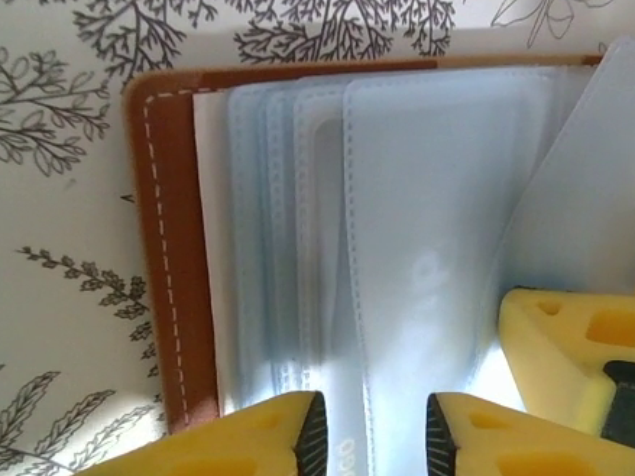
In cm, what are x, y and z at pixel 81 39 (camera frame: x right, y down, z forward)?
(-3.4, -2.9, 8.3)

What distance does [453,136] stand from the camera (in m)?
0.111

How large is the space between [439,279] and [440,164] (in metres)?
0.026

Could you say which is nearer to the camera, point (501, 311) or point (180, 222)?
point (180, 222)

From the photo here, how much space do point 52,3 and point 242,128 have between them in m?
0.031

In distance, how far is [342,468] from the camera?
12.6cm

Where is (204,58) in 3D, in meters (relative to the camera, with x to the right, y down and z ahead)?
(-0.018, -0.029, 0.092)

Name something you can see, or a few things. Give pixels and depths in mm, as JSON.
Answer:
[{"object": "lifted sleeve", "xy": [615, 152], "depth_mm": 106}]

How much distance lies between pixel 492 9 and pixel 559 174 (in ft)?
0.125

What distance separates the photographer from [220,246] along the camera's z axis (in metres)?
0.100

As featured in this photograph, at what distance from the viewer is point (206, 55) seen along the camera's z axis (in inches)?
3.61

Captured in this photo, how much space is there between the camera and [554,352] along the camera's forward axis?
104 mm

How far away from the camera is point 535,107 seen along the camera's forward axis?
0.387 feet

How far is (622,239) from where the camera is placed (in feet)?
0.367

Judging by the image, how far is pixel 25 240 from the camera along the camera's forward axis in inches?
3.46

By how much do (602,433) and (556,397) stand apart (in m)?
0.011

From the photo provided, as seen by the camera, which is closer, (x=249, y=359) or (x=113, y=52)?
(x=113, y=52)

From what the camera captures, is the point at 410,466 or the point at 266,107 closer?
the point at 266,107
